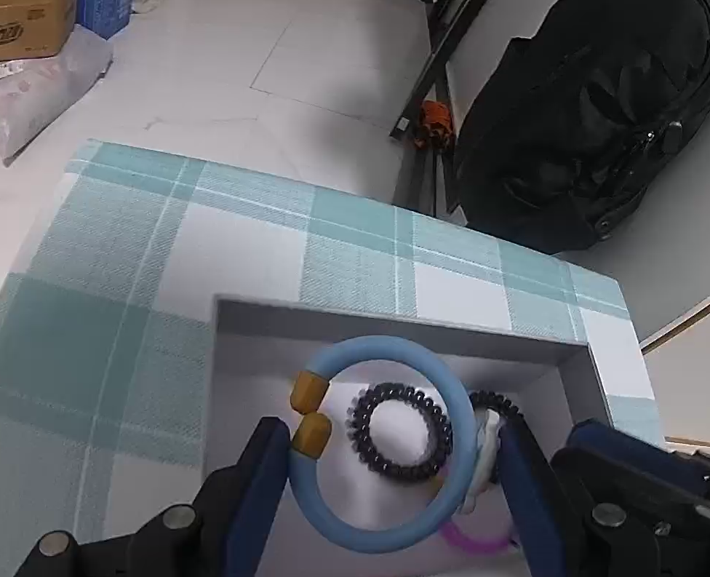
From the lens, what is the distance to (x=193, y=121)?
910 mm

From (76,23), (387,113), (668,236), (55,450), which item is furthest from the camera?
(387,113)

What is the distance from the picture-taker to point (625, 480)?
0.098 meters

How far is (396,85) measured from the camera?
1305 millimetres

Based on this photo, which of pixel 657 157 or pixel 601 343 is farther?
pixel 657 157

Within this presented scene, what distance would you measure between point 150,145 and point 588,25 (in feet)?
2.651

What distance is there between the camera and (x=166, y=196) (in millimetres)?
244

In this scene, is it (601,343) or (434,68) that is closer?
(601,343)

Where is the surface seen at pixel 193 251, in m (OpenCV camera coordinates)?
(-0.088, -0.021, 0.231)

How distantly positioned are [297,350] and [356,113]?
1.070m

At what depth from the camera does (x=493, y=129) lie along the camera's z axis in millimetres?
514

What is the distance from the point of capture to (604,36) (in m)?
0.351

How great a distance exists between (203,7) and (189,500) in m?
1.555

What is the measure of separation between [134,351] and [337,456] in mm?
107

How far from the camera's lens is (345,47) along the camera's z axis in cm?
134.8

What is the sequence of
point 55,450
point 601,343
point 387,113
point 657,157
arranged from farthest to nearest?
point 387,113 → point 657,157 → point 601,343 → point 55,450

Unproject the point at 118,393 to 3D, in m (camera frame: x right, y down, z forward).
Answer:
(-0.106, 0.044, 0.176)

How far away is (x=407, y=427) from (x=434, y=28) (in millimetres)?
1966

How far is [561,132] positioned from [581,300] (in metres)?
0.191

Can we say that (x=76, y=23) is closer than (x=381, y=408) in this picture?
No

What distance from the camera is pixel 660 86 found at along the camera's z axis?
308 millimetres

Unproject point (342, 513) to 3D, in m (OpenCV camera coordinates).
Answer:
(-0.007, 0.098, 0.178)

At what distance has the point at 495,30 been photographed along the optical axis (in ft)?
3.274
